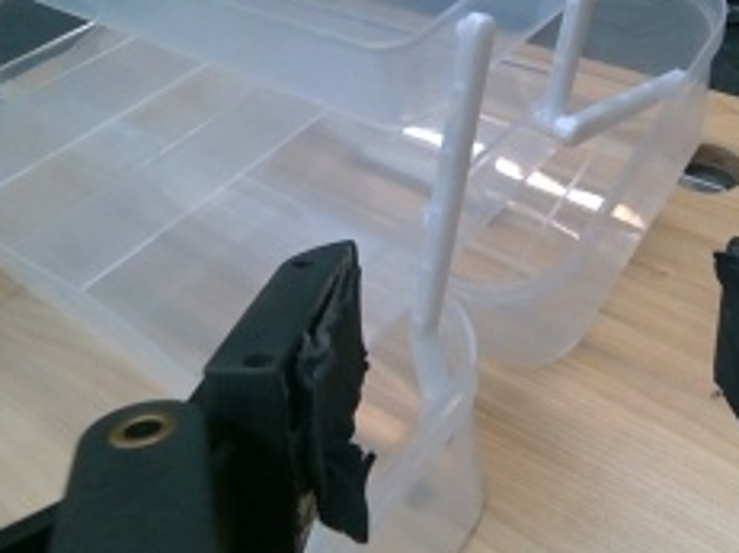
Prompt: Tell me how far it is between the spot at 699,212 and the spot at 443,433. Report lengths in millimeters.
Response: Around 250 mm.

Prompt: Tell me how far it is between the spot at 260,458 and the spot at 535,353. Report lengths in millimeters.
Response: Around 263 mm.

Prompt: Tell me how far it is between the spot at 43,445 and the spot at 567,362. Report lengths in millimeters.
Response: Around 252 mm.

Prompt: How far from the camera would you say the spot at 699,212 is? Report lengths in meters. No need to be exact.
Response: Around 0.38 m.

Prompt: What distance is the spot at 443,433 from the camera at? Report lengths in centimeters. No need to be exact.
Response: Around 21 cm.

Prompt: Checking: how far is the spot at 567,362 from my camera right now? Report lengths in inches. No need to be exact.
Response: Around 13 in.

